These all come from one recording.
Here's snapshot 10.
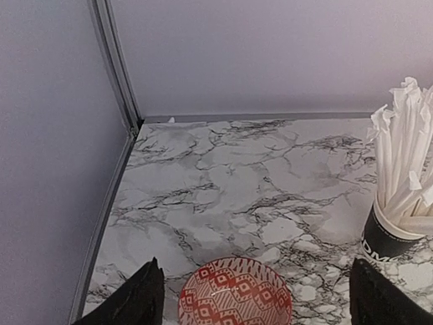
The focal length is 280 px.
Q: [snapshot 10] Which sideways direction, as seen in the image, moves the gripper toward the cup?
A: Right.
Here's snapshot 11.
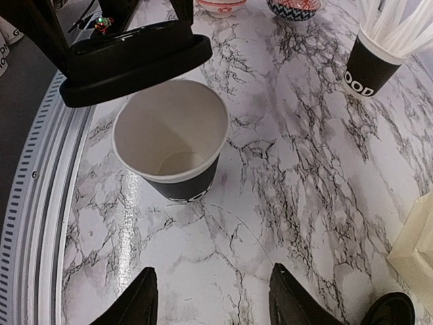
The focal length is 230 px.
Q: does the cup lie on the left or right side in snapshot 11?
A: Right.
